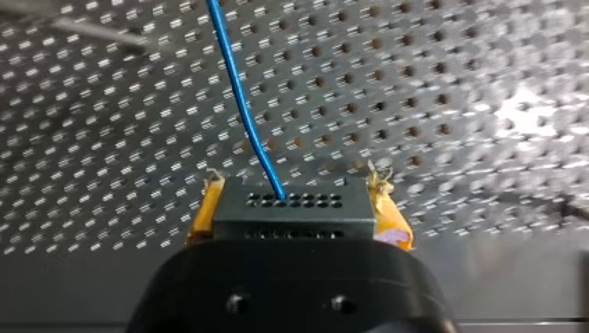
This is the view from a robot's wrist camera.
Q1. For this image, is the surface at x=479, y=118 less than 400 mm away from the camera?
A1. Yes

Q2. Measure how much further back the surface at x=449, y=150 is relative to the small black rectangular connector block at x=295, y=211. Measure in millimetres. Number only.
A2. 185

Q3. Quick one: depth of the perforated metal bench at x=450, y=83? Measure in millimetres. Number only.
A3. 286

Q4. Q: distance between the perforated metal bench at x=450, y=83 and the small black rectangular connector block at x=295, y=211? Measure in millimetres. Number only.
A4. 217

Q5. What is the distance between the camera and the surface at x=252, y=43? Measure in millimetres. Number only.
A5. 301

